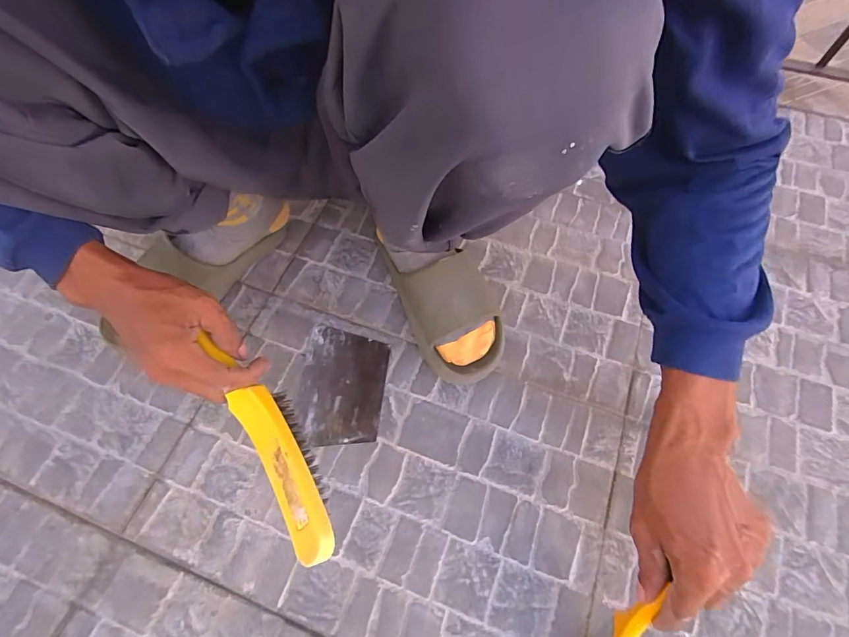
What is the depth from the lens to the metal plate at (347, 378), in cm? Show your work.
Edges: (329, 326), (329, 446)
True span across the view ~ 13.9 cm
Span in the image = 446 - 326 = 120 px
Focal length ~ 430 px
Distance from the camera = focal length * true span / span in the image = 430 * 13.9 / 120 = 49.8 cm
